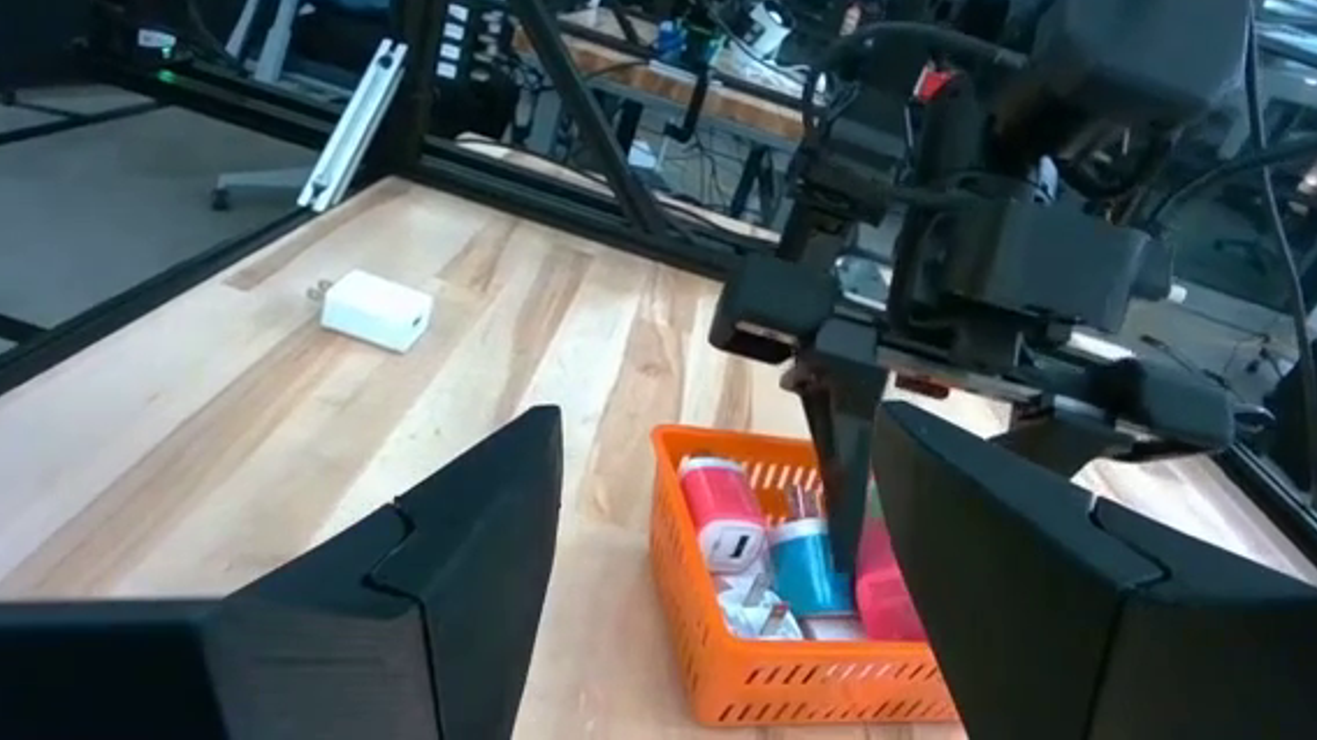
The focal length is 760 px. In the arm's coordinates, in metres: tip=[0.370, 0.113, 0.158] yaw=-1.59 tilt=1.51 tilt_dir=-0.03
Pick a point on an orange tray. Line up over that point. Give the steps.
Orange tray: at (763, 683)
Spot straight below the gripper: below the image
Gap right in the image ≈ 0.058 m
Gap up in the image ≈ 0.086 m
Image right, in the arm's axes = (cos(yaw), sin(yaw)) = (cos(-1.59), sin(-1.59)) = (-0.019, -1.000)
Image up, in the arm's axes = (-sin(yaw), cos(yaw)) = (1.000, -0.019)
Move = gap right × image right + gap up × image up = 0.058 × (-0.019, -1.000) + 0.086 × (1.000, -0.019) = (0.085, -0.060) m
Goal = tip + move = (0.370, 0.113) + (0.085, -0.060) = (0.455, 0.053) m
Length of the move = √(0.085² + (-0.060)²) = 0.104 m
Already lined up (within 0.02 m)? 0.104 ≥ 0.02, so no
